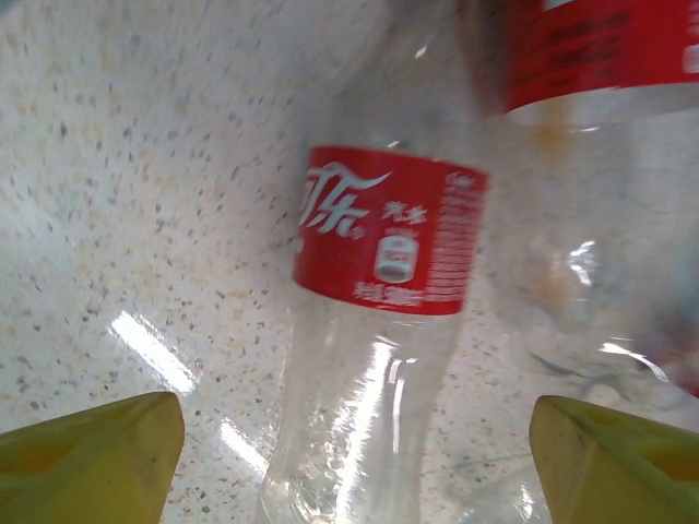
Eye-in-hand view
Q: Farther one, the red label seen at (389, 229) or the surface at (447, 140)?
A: the surface at (447, 140)
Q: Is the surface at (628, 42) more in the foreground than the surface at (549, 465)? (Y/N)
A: N
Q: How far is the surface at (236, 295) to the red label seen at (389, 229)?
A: roughly 3.3 in
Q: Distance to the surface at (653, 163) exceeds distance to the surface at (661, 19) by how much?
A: roughly 3.0 in
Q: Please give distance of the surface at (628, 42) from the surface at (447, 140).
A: roughly 2.8 in
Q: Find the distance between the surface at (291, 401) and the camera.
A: roughly 7.4 in
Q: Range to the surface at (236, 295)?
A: roughly 7.0 in
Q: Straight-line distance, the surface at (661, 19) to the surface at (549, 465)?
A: roughly 4.8 in
